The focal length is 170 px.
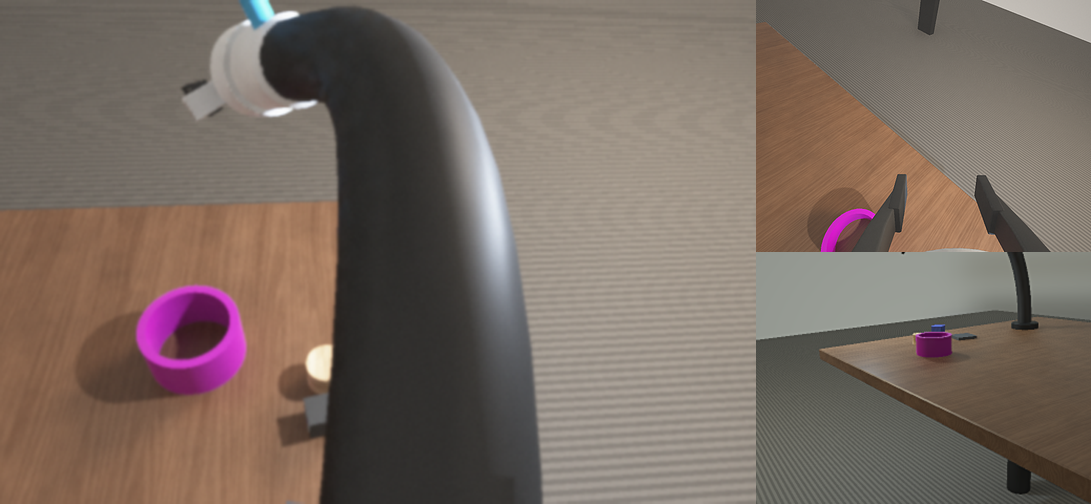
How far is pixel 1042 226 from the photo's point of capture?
95.2cm

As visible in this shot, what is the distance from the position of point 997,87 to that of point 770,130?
5.949 feet

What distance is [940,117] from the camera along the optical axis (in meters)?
1.362

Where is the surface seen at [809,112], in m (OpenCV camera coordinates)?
(-0.311, -0.038, 0.451)

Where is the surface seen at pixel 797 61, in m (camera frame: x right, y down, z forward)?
(-0.437, -0.222, 0.574)

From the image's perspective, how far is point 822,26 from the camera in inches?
78.74

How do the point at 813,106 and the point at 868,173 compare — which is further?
the point at 813,106

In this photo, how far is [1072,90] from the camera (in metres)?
1.929

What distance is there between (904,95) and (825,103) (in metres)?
1.008

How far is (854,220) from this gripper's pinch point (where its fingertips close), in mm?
278

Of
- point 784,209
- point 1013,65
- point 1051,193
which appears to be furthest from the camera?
point 1013,65

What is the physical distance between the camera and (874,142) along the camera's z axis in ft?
1.389

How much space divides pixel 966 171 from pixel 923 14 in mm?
2075

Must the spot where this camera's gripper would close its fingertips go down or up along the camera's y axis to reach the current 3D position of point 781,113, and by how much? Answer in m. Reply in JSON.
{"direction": "up", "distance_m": 0.076}

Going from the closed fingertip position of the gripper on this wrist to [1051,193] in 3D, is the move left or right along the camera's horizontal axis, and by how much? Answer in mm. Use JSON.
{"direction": "right", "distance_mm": 831}

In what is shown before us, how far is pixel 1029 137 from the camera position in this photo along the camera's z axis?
136.5 centimetres

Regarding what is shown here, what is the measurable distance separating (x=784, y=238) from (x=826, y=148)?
178 mm

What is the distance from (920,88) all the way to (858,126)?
3.835ft

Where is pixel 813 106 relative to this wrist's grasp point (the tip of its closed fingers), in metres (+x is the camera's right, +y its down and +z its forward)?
(-0.321, -0.096, 0.345)

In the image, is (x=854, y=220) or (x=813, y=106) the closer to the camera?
(x=854, y=220)

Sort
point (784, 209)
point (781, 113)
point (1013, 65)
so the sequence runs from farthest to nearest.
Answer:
point (1013, 65), point (781, 113), point (784, 209)

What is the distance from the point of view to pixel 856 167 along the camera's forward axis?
1.236 ft

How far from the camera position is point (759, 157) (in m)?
0.360

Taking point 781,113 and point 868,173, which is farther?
point 781,113

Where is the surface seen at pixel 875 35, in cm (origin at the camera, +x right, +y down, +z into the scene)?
(-59.5, -112.2, 205.4)

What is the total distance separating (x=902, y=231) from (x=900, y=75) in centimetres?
149.4

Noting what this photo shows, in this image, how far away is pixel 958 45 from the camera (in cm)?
222.2
